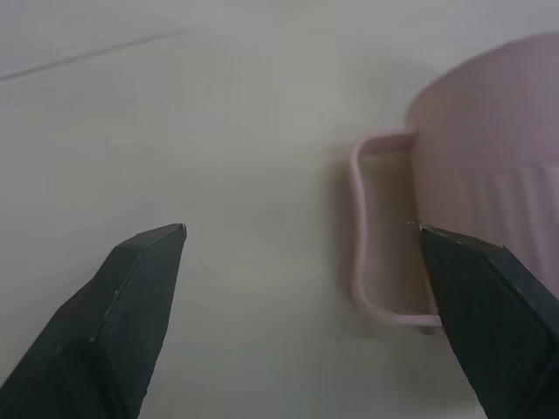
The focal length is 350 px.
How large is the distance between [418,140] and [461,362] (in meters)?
0.086

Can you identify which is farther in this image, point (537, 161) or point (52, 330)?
point (537, 161)

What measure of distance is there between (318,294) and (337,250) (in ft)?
0.067

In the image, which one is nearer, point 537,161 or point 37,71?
point 537,161

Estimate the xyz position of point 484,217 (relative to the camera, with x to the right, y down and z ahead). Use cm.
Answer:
(6.4, 0.2, 10.7)

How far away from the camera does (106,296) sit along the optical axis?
0.198ft

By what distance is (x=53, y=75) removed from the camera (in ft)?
0.482

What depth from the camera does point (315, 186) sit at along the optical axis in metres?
0.151

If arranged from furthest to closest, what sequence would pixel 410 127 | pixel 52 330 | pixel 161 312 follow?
pixel 410 127, pixel 161 312, pixel 52 330

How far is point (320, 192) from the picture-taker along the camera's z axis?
15.0 centimetres

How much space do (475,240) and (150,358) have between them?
76 mm

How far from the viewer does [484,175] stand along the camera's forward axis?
0.109 metres

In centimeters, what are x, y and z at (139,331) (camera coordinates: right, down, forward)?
(-2.8, 2.4, 6.8)

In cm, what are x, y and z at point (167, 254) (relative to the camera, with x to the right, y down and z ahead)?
(-2.7, 1.1, 8.4)

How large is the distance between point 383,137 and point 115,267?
0.119m

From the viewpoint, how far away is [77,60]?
15.2 cm

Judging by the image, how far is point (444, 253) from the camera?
8.4cm

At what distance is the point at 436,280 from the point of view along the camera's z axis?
0.087 meters

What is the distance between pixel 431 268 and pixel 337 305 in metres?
0.052

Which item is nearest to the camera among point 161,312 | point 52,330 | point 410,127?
point 52,330

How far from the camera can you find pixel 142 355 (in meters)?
0.069

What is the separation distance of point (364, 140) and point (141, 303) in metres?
0.114

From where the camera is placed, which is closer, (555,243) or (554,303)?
(554,303)
